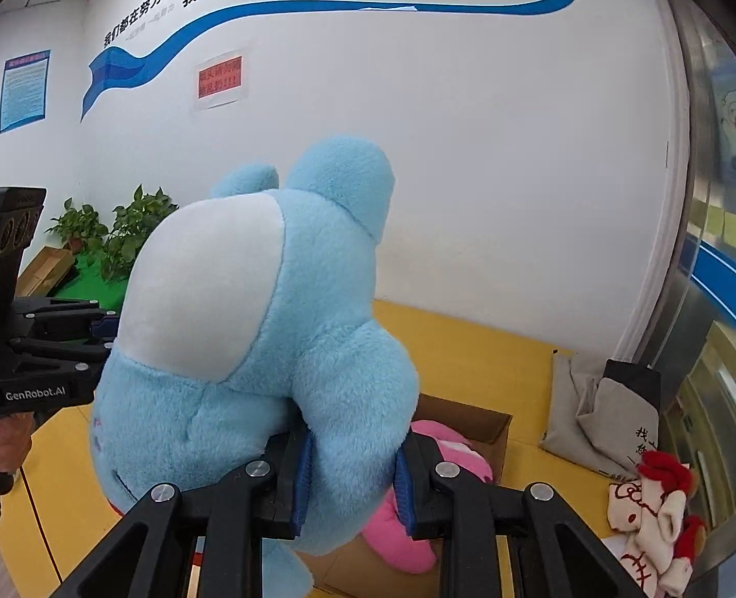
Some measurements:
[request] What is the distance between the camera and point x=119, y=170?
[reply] 121.8 cm
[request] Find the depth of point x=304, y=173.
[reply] 10.1 cm
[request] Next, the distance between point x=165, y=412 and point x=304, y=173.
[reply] 8.8 cm
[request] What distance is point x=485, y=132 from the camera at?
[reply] 61.9 cm
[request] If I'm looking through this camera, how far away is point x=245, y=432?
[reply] 8.1 cm
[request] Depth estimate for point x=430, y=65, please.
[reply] 59.0 cm
